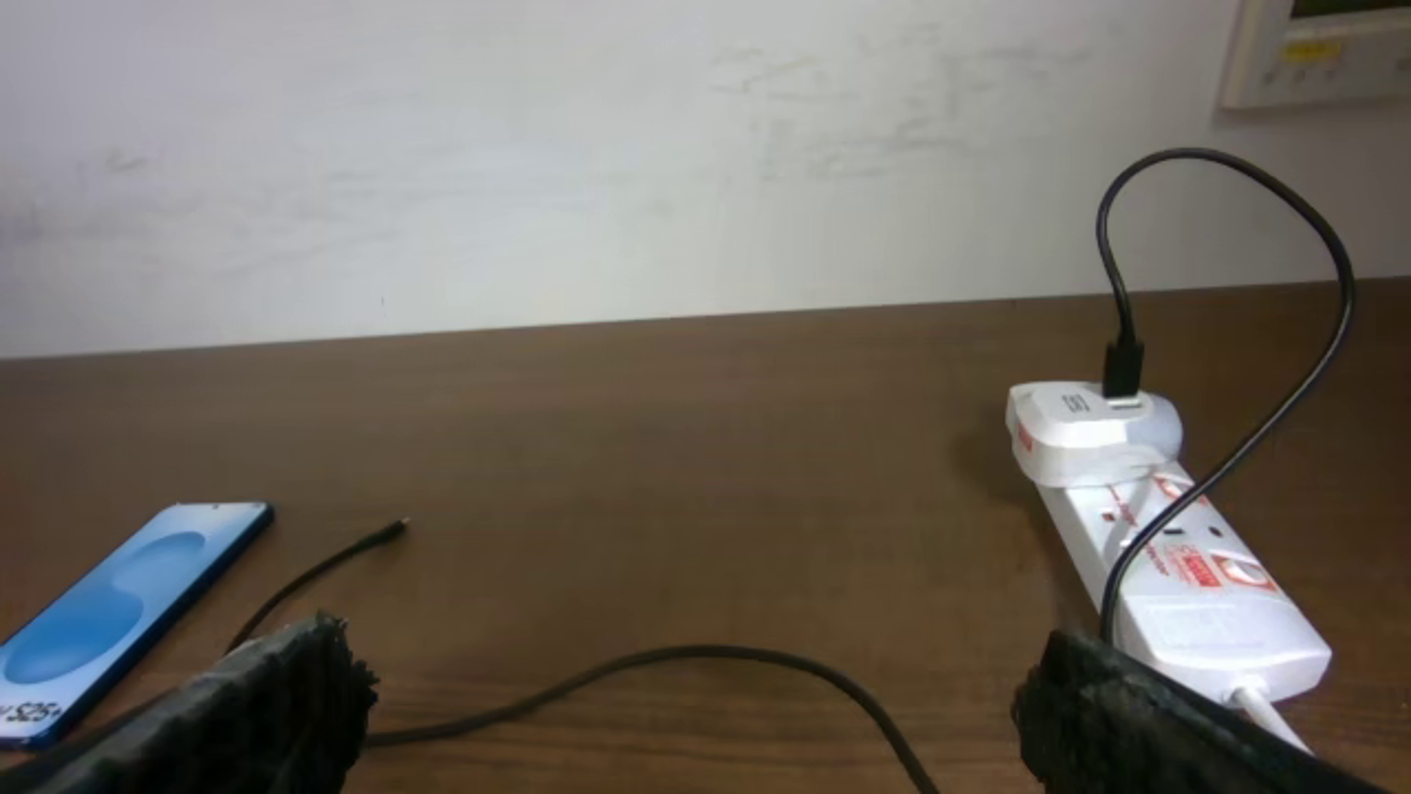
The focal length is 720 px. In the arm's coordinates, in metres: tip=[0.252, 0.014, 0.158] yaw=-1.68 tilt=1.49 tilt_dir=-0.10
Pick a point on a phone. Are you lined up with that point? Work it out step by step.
Phone: at (67, 658)
Spot straight below the gripper: below the image
Offset right in the image ≈ -0.318 m
Offset up in the image ≈ 0.164 m
Image right, in the arm's axes = (cos(yaw), sin(yaw)) = (cos(-1.68), sin(-1.68)) = (-0.109, -0.994)
Image up, in the arm's axes = (-sin(yaw), cos(yaw)) = (0.994, -0.109)
Move = offset right × image right + offset up × image up = -0.318 × (-0.109, -0.994) + 0.164 × (0.994, -0.109) = (0.198, 0.298) m
New position = tip + move = (0.252, 0.014) + (0.198, 0.298) = (0.450, 0.312) m
Distance to move = √(0.198² + 0.298²) = 0.358 m
Lined up (within 0.02 m)? 0.358 ≥ 0.02, so no
